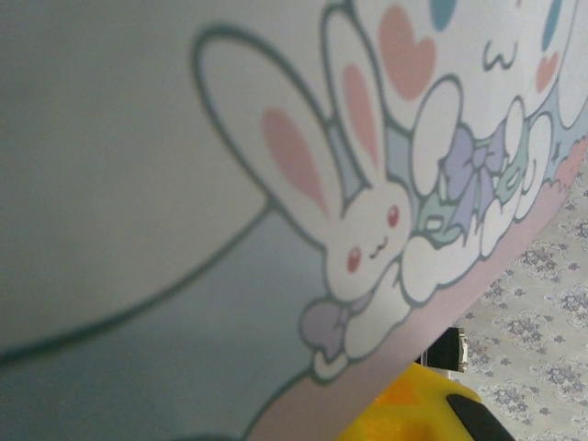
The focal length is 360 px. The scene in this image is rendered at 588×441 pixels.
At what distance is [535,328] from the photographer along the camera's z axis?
1.879ft

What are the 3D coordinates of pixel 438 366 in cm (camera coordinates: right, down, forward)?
(7.6, 7.9, 19.5)

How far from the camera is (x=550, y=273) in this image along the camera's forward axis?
56.9cm

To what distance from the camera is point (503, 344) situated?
588 mm

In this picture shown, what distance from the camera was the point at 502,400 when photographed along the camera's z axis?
0.58 metres

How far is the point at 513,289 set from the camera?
58.8 centimetres

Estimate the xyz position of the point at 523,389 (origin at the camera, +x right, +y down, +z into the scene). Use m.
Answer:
(0.362, 0.271, 0.574)

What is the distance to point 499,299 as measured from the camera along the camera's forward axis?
594 mm

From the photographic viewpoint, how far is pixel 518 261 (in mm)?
587

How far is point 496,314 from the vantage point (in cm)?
59.5

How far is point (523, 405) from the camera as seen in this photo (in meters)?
0.57

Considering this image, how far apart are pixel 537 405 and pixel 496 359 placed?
85 millimetres

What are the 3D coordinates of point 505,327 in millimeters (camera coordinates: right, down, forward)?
(342, 175, 588)
